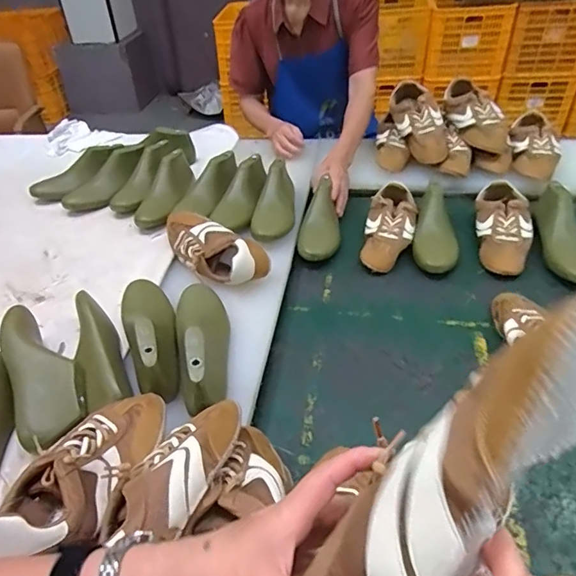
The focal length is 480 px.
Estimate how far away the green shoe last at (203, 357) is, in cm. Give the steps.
Edges: (198, 283), (209, 406)
Real span ≈ 19.1 cm
Span in the image = √((209 − 198)² + (406 − 283)²) = 123 px
Distance from the camera = focal length × real span ÷ span in the image = 480 × 19.1 ÷ 123 = 74.5 cm
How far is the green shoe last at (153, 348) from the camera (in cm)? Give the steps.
Edges: (145, 279), (154, 393)
Real span ≈ 18.1 cm
Span in the image = √((154 − 145)² + (393 − 279)²) = 114 px
Distance from the camera = focal length × real span ÷ span in the image = 480 × 18.1 ÷ 114 = 76.2 cm
